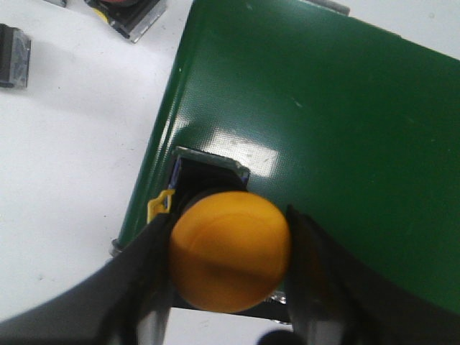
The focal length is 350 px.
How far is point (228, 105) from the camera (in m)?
0.184
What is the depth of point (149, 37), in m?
0.245
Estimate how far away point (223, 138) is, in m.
0.184
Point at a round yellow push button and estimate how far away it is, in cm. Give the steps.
Pixel: (231, 242)
Opposite edges: (169, 251), (289, 251)
Span in pixels = 289 - 169 = 120 px
Real span: about 3.7 cm
Depth = focal length * real span / span in pixels = 350 * 3.7 / 120 = 10.8 cm
